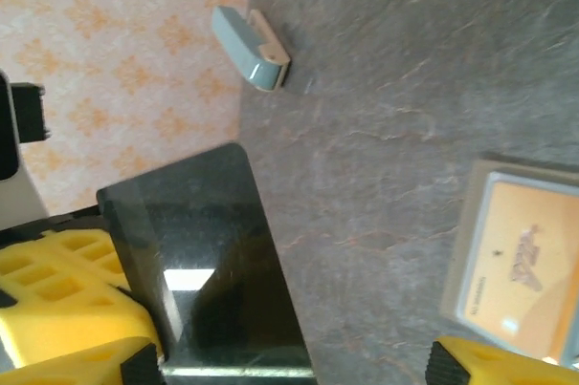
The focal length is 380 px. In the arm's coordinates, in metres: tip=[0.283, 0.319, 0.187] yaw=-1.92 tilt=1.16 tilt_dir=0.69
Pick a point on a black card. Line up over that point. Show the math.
Black card: at (211, 274)
Where the gripper would land: (292, 353)
Offset right in the image: about -0.002 m
Offset up in the image: about 0.021 m
Image right, in the arm's axes = (cos(yaw), sin(yaw)) = (cos(-1.92), sin(-1.92)) = (-0.342, -0.940)
Image up, in the arm's axes = (-sin(yaw), cos(yaw)) = (0.940, -0.342)
Move = offset right * image right + offset up * image up = -0.002 * (-0.342, -0.940) + 0.021 * (0.940, -0.342) = (0.020, -0.005) m
Target = tip + move = (0.283, 0.319) + (0.020, -0.005) = (0.303, 0.314) m
Length of the move = sqrt(0.020^2 + (-0.005)^2) = 0.021 m
Lined up to begin with (within 0.02 m)? 0.021 >= 0.02, so no
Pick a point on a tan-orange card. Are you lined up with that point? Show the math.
Tan-orange card: at (522, 259)
Where the gripper would land: (292, 353)
Offset right in the image: about -0.038 m (measured parallel to the ground, though from here the point appears right of the landing spot)
Offset up in the image: about 0.014 m
Image right, in the arm's axes = (cos(yaw), sin(yaw)) = (cos(-1.92), sin(-1.92)) = (-0.342, -0.940)
Image up, in the arm's axes = (-sin(yaw), cos(yaw)) = (0.940, -0.342)
Move = offset right * image right + offset up * image up = -0.038 * (-0.342, -0.940) + 0.014 * (0.940, -0.342) = (0.026, 0.031) m
Target = tip + move = (0.283, 0.319) + (0.026, 0.031) = (0.309, 0.350) m
Length of the move = sqrt(0.026^2 + 0.031^2) = 0.040 m
Lined up (within 0.02 m)? 0.040 >= 0.02, so no
